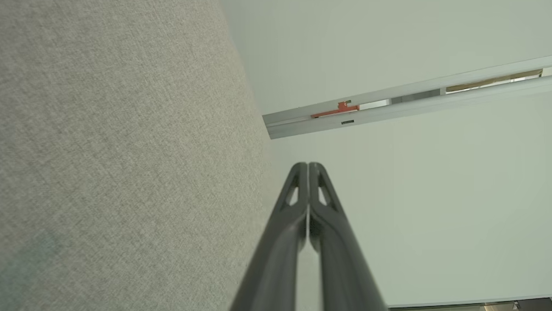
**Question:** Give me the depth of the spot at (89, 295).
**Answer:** about 14.9 centimetres

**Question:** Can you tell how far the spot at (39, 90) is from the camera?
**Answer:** about 14.1 centimetres

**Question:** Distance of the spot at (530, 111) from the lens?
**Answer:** about 62.3 centimetres

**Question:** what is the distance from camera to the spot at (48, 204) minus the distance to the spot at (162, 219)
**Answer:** about -6.3 centimetres

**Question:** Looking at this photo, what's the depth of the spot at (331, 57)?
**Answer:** about 66.2 centimetres

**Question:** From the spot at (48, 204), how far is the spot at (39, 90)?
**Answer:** about 5.7 centimetres

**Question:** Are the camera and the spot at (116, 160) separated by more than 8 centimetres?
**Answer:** yes

